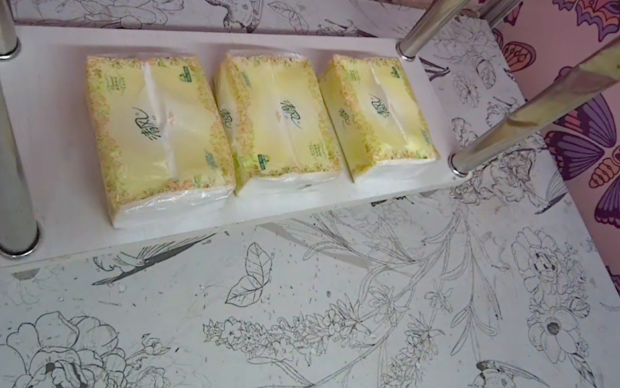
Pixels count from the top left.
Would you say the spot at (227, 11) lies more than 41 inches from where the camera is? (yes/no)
no

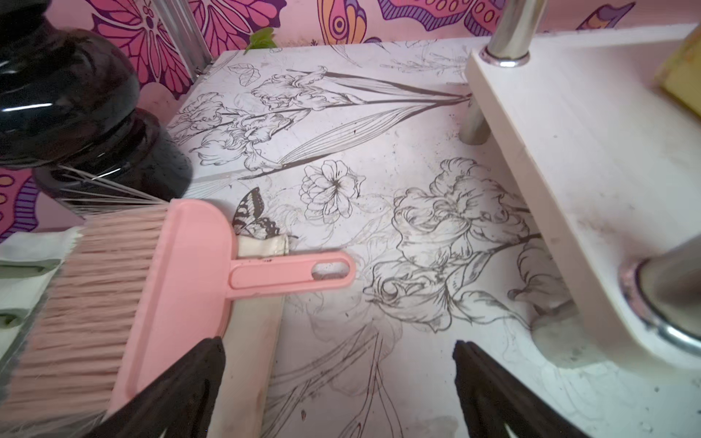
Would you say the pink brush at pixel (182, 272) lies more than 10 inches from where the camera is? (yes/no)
no

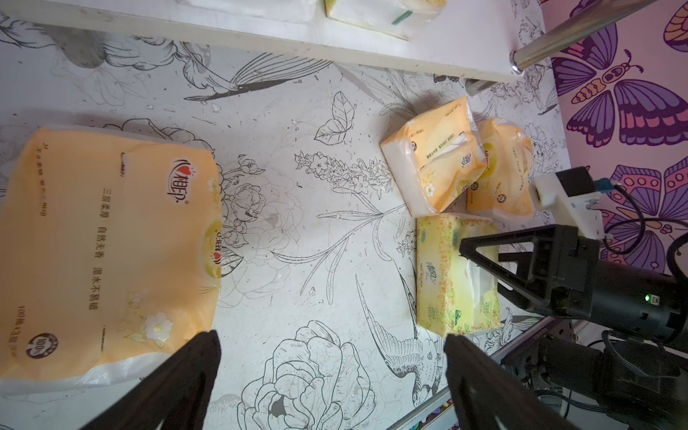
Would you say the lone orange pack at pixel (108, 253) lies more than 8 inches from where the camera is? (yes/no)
no

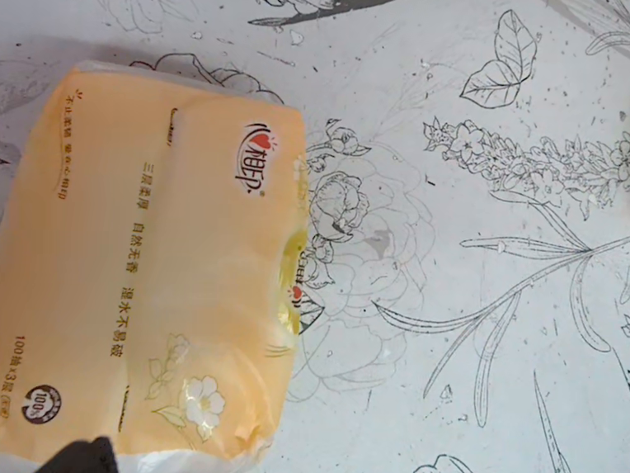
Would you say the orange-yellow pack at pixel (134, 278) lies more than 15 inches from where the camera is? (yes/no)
no

